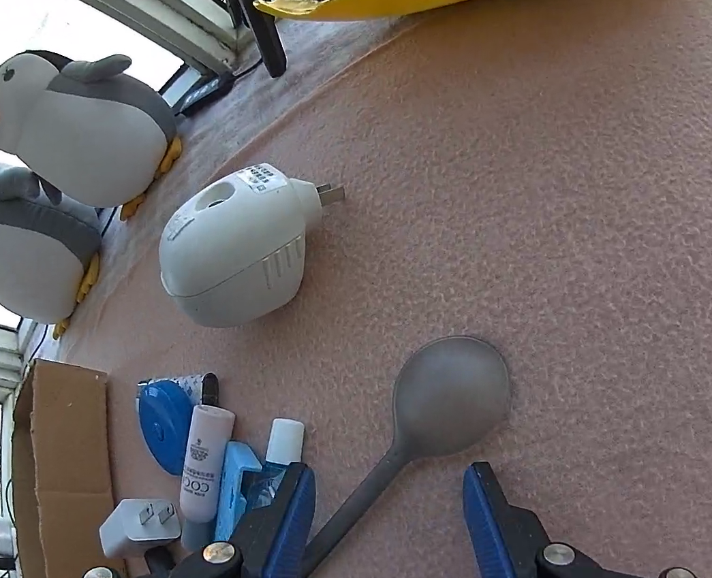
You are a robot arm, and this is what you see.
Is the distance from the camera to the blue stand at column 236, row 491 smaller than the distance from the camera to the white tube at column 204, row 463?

Yep.

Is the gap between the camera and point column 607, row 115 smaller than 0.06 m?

Nope.

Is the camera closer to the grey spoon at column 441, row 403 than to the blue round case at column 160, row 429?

Yep.

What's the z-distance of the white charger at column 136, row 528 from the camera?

It's 169 mm away.

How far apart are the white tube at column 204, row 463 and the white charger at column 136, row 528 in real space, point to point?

Straight line: 65 mm.

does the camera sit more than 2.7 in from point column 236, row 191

Yep.

